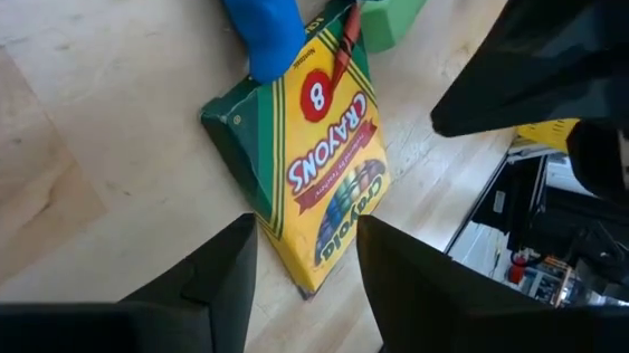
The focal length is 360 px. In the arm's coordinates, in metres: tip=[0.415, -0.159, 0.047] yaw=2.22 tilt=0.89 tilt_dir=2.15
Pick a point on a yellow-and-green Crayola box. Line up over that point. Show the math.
Yellow-and-green Crayola box: pixel (295, 130)
Where the gripper would land: (258, 207)
Gap right in the image ≈ 0.015 m
Gap up in the image ≈ 0.024 m
Image right, in the arm's axes = (cos(yaw), sin(yaw)) = (cos(2.22), sin(2.22)) = (-0.605, 0.797)
Image up, in the arm's axes = (-sin(yaw), cos(yaw)) = (-0.797, -0.605)
Move = gap right * image right + gap up * image up = 0.015 * (-0.605, 0.797) + 0.024 * (-0.797, -0.605) = (-0.028, -0.003) m
Goal = tip + move = (0.415, -0.159) + (-0.028, -0.003) = (0.387, -0.162) m
Length of the move = sqrt((-0.028)^2 + (-0.003)^2) = 0.028 m
Already lined up (within 0.02 m)? 0.028 >= 0.02, so no
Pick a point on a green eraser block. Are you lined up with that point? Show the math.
Green eraser block: pixel (389, 15)
Where the gripper would land: (258, 207)
Gap right in the image ≈ 0.072 m
Gap up in the image ≈ 0.058 m
Image right, in the arm's axes = (cos(yaw), sin(yaw)) = (cos(2.22), sin(2.22)) = (-0.605, 0.797)
Image up, in the arm's axes = (-sin(yaw), cos(yaw)) = (-0.797, -0.605)
Move = gap right * image right + gap up * image up = 0.072 * (-0.605, 0.797) + 0.058 * (-0.797, -0.605) = (-0.090, 0.022) m
Goal = tip + move = (0.415, -0.159) + (-0.090, 0.022) = (0.325, -0.137) m
Length of the move = sqrt((-0.090)^2 + 0.022^2) = 0.093 m
Lined up (within 0.02 m)? 0.093 >= 0.02, so no
